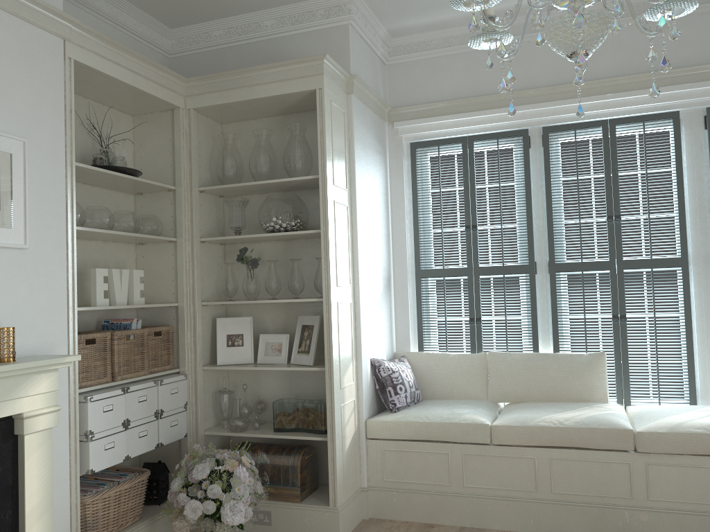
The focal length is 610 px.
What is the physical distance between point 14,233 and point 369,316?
2.16 metres

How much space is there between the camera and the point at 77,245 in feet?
11.6

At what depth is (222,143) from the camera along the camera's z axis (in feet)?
13.3

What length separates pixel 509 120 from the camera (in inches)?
174

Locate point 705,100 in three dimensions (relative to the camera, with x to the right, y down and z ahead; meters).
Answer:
(2.29, -1.08, 4.01)

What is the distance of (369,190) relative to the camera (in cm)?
421

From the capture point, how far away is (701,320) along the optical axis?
4.00 meters

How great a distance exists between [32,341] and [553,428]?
2.76 meters

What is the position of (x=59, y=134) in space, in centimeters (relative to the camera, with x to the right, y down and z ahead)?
(-142, -64, 296)

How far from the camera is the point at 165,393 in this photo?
11.7ft

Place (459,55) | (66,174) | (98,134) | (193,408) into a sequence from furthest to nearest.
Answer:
(459,55)
(193,408)
(98,134)
(66,174)

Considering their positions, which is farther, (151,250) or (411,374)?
(411,374)

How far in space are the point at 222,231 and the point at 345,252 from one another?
3.14 ft

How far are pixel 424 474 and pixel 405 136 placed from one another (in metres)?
2.45

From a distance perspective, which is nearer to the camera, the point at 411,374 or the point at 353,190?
the point at 353,190

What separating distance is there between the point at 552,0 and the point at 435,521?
3130mm

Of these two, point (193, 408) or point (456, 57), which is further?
point (456, 57)

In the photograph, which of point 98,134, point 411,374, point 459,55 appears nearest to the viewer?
point 98,134

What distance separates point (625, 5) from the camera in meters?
4.15

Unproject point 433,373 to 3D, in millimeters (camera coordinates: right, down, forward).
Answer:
(559, 767, 4403)

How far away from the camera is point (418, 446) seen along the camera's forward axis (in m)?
3.79

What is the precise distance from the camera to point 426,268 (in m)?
4.64

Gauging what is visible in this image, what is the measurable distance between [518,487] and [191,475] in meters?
1.86
